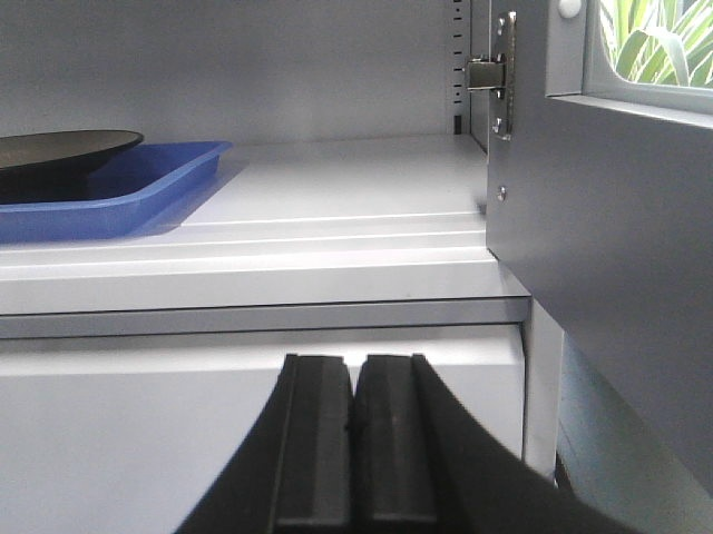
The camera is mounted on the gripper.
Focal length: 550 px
(1) Need depth of the metal hinge near (496, 75) from the camera. Use m. Roughly is fine. Reply in plain English.
Solution: The camera is separated from the metal hinge near (496, 75) by 0.29m.
(2) When you look at this picture and think about how far things are from the camera, which would you say is nearer, the open door leaf near (623, 256) or the spot at pixel (409, 229)? Reply in plain English.
Solution: Between the spot at pixel (409, 229) and the open door leaf near (623, 256), the nearer to the camera turns out to be the open door leaf near (623, 256).
(3) How far does the spot at pixel (193, 503) lie from the point of view of this shot (m)? Roughly is fine. Reply in plain English.
Solution: The depth of the spot at pixel (193, 503) is 0.38m.
(4) From this vantage point, how far off is the spot at pixel (675, 239) (m)? Roughly is fine. Reply in plain English.
Solution: The range from the camera to the spot at pixel (675, 239) is 0.16m.
(5) Depth estimate for the spot at pixel (103, 314), please. Use m. Roughly is fine. Reply in plain English.
Solution: The camera is separated from the spot at pixel (103, 314) by 0.36m.
(6) Checking: how far is the spot at pixel (35, 347) from my camera right now (m)? Roughly is fine. Reply in plain English.
Solution: Looking through the camera, the spot at pixel (35, 347) is about 0.38m away.
(7) Estimate the distance between the camera and the spot at pixel (228, 251). Use m. Roughly is fine. Reply in plain English.
Solution: Seen from the camera, the spot at pixel (228, 251) lies at a depth of 0.36m.
(8) What's the as-the-crow-flies distance from the spot at pixel (409, 229) to the metal hinge near (496, 75) (m)? Roughly is fine. Reply in plain English.
Solution: A string stretched from the spot at pixel (409, 229) to the metal hinge near (496, 75) would measure 0.13m.
